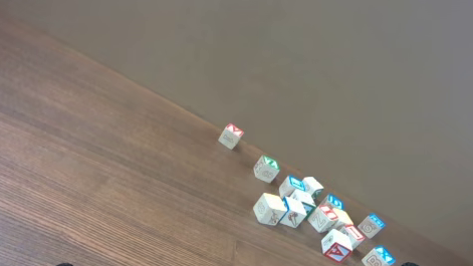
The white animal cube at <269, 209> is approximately 1.6 inches in width.
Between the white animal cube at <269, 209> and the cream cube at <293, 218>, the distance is 1.9 inches.
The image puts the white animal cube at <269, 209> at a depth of 17.2 inches.
